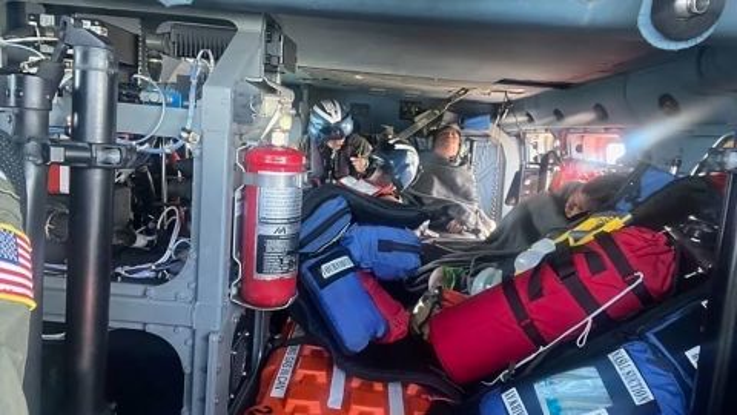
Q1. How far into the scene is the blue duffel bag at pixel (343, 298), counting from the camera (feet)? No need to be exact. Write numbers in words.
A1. Seven feet

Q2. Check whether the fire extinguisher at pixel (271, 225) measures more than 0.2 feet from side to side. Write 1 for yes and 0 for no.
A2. 1

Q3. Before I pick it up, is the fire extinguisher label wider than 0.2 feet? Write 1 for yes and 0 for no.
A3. 1

